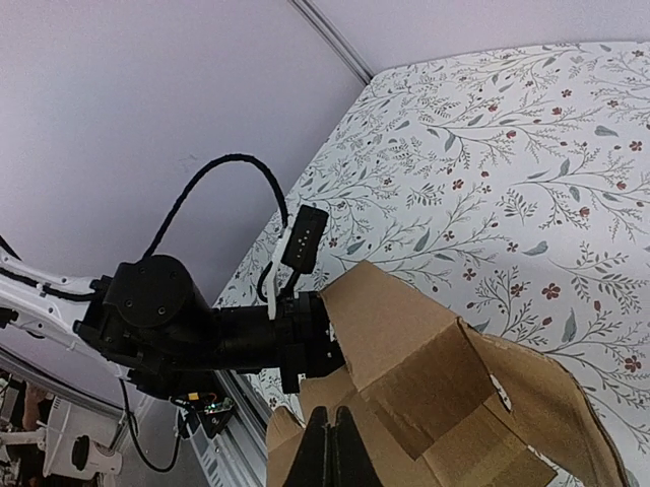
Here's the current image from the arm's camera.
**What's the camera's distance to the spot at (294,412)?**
Approximately 39.4 cm.

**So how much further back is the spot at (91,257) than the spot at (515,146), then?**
Approximately 18.0 cm.

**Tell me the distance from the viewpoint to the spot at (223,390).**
Approximately 50.1 cm.

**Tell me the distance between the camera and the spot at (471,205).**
Approximately 39.1 cm.

